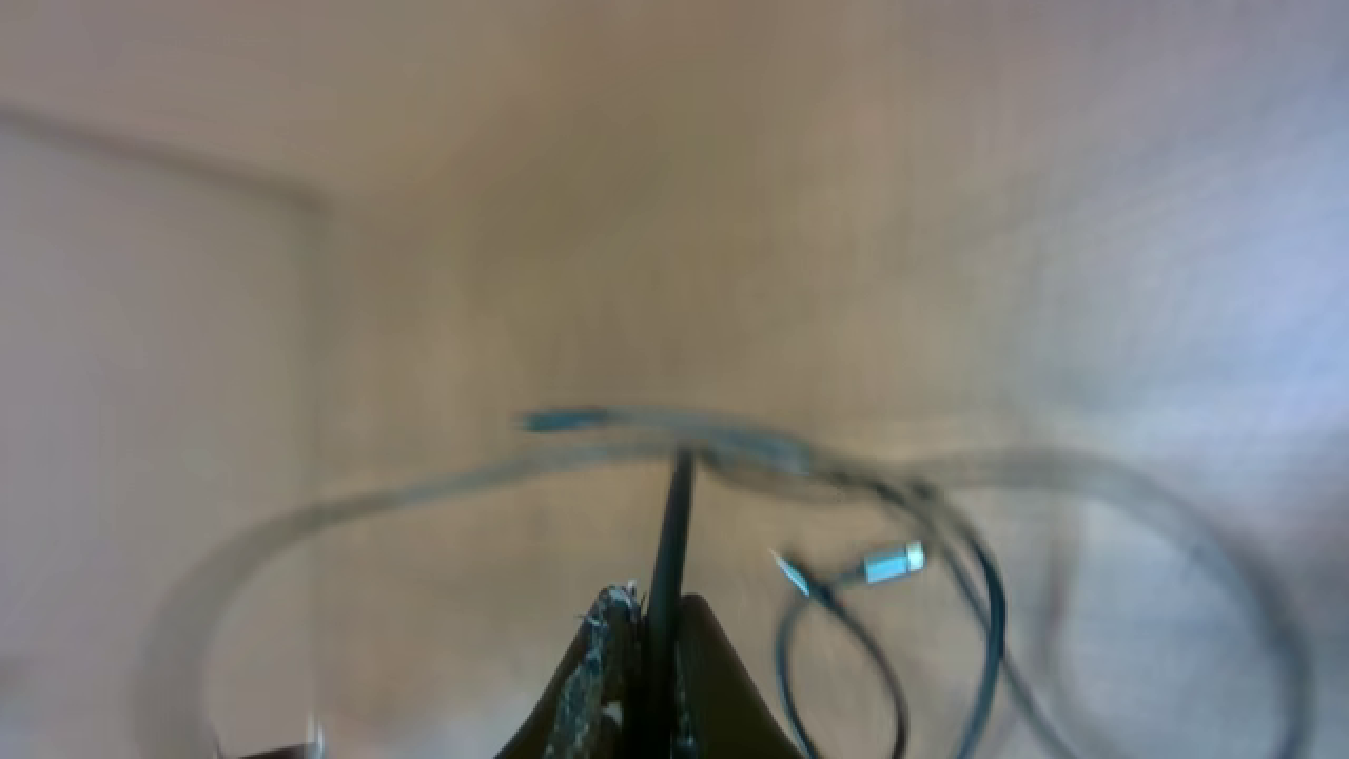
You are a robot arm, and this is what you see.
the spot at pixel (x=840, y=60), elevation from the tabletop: 0.0 centimeters
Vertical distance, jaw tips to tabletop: 25.7 centimeters
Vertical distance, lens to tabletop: 32.6 centimeters
